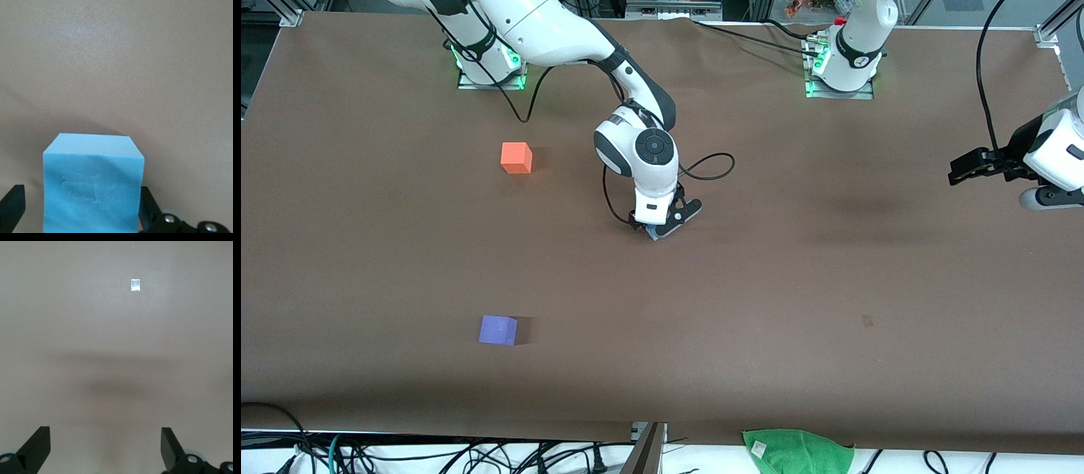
[request] What's the straight-line gap from fingertip to the blue block at pixel column 93, row 186? Reply in plain English.
[reply] It's 2.2 in.
